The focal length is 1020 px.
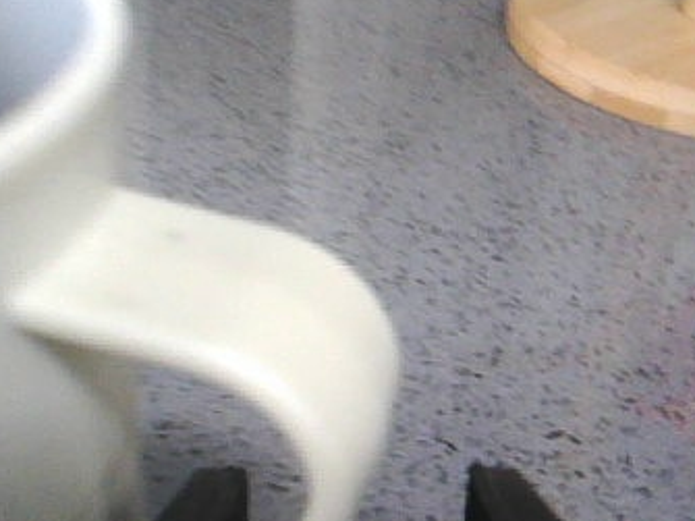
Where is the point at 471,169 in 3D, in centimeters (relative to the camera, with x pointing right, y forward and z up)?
(3.3, 27.0, 2.4)

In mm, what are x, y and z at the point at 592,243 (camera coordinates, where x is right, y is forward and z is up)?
(59, 244, 4)

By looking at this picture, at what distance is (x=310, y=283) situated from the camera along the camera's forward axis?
83 millimetres

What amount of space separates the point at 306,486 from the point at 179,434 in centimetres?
2.5

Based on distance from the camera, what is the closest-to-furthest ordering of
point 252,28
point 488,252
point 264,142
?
point 488,252, point 264,142, point 252,28

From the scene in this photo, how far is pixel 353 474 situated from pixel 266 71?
0.802ft

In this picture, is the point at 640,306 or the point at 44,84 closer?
the point at 44,84

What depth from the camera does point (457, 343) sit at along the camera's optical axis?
0.21m

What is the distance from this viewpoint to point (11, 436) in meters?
0.08

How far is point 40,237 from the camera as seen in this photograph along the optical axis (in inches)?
3.06

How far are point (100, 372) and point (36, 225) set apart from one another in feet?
0.06

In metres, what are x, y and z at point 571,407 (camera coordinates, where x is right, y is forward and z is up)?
(0.043, 0.196, -0.028)

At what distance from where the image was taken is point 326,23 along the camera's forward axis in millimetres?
342

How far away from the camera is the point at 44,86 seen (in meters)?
0.11

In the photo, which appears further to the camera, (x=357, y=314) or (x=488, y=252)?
(x=488, y=252)

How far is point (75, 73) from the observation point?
8.3cm

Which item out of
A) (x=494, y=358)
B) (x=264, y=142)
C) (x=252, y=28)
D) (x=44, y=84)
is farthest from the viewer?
(x=252, y=28)

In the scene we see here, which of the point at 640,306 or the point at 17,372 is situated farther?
the point at 640,306

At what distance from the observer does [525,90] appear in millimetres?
312

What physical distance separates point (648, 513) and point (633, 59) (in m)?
0.17

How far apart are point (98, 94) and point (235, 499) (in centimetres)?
4.5

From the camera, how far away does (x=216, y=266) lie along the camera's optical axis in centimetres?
8.2
